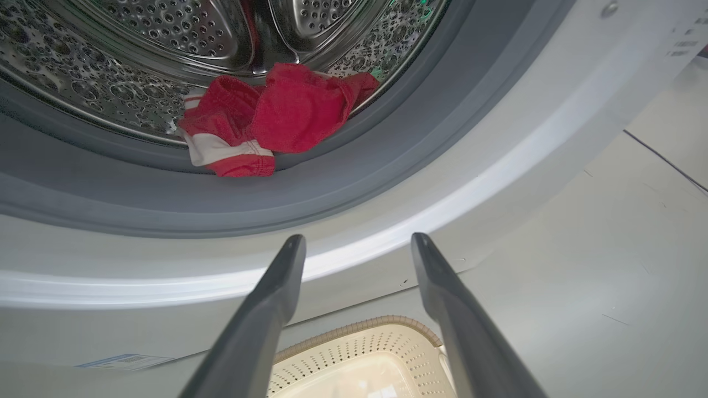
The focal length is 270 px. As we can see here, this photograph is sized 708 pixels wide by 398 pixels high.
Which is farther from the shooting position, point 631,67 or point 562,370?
point 562,370

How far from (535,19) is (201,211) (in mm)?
214

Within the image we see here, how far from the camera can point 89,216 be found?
14.2 cm

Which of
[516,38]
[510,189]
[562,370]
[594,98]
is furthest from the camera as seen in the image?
[562,370]

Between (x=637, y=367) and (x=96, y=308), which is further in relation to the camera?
(x=637, y=367)

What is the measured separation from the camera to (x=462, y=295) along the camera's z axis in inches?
2.69

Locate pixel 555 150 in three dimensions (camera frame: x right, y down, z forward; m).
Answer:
(0.149, -0.035, 0.195)

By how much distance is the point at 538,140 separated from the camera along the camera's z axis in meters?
0.194

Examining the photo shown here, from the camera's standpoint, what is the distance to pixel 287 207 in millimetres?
188

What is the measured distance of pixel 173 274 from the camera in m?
0.200

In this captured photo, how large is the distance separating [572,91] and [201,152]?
9.78 inches

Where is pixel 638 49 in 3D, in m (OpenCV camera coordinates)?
(0.159, -0.083, 0.140)

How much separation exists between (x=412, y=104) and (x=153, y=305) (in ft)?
0.789

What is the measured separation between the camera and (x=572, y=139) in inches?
7.62

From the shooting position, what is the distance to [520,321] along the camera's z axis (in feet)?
1.496

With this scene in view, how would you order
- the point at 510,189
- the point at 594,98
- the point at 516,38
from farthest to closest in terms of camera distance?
the point at 510,189
the point at 594,98
the point at 516,38

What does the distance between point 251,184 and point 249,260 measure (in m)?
0.064

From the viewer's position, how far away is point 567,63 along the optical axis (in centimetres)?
15.0

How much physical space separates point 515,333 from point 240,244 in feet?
1.539

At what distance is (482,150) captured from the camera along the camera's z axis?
7.79 inches

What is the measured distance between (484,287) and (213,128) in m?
0.494

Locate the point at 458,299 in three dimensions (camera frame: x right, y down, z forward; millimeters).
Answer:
(26, 26, 67)

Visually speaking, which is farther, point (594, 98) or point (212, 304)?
point (212, 304)
